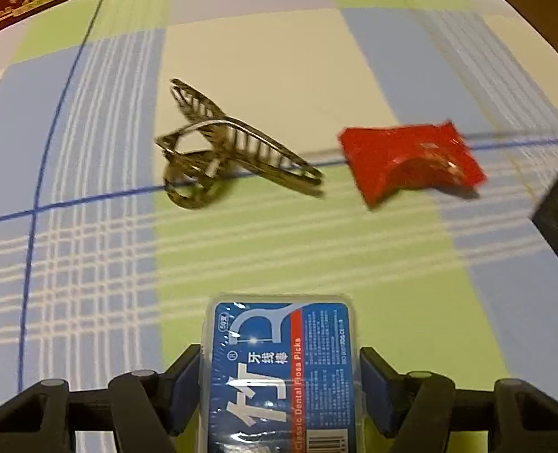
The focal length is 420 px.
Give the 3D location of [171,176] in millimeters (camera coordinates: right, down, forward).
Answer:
(-57, -27, 215)

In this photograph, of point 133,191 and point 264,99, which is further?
point 264,99

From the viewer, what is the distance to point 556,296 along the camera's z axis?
0.181m

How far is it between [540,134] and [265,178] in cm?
19.9

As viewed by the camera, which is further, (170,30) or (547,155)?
(170,30)

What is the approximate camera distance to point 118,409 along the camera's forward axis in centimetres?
7.9

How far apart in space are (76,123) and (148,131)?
0.055 m

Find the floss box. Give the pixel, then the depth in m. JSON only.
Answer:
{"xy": [280, 374], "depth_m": 0.128}

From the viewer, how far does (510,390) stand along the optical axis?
8.0cm

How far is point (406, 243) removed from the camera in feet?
0.654

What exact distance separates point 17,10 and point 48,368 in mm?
372

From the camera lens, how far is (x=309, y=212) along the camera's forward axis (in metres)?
0.209

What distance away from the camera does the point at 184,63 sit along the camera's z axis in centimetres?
27.8

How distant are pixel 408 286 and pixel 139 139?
17.3 cm

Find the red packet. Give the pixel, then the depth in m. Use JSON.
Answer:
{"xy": [411, 162], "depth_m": 0.203}

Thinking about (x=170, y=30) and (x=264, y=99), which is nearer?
(x=264, y=99)

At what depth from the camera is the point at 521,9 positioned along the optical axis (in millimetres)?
349

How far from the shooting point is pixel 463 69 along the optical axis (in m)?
0.283

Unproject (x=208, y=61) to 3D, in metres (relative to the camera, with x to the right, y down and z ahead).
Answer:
(-0.050, -0.118, 0.278)
